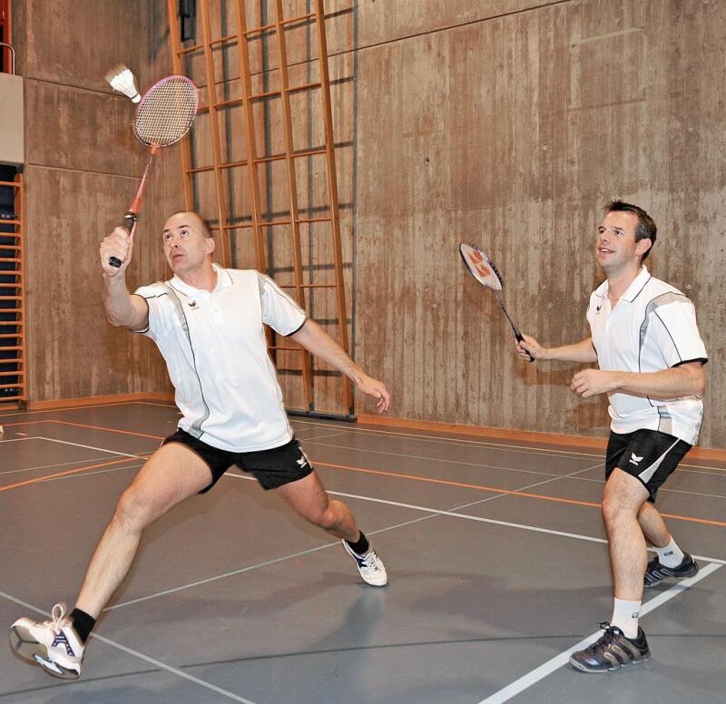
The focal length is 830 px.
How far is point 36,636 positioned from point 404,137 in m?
7.16

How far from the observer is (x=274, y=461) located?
316cm

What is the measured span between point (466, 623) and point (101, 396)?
894cm

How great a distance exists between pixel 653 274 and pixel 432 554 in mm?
4138

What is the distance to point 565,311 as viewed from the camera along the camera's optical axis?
25.3 ft

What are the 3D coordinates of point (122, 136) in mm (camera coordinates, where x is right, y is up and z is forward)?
(-3302, 2965, 11352)

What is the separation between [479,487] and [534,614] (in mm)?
2463

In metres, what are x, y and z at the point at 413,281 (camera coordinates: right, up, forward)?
(0.54, 0.75, 8.83)

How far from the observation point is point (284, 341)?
10086 millimetres

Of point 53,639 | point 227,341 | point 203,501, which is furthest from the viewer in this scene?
point 203,501

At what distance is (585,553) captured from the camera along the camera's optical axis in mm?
4223

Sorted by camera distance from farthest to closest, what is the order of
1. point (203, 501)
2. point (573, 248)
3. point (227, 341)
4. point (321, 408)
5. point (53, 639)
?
point (321, 408), point (573, 248), point (203, 501), point (227, 341), point (53, 639)

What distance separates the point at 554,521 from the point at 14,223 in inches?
322

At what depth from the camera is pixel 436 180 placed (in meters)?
8.58

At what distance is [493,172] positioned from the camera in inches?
322

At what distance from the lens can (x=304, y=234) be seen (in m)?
9.77

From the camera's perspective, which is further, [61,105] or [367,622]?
[61,105]

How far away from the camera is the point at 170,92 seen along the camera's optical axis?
432cm

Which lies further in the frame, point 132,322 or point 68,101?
point 68,101

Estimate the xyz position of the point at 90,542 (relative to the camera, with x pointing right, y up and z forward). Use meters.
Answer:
(-1.45, -1.02, 4.39)

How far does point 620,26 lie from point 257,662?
655 cm

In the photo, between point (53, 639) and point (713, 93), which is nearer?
point (53, 639)

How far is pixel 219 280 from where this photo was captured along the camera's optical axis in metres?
3.18
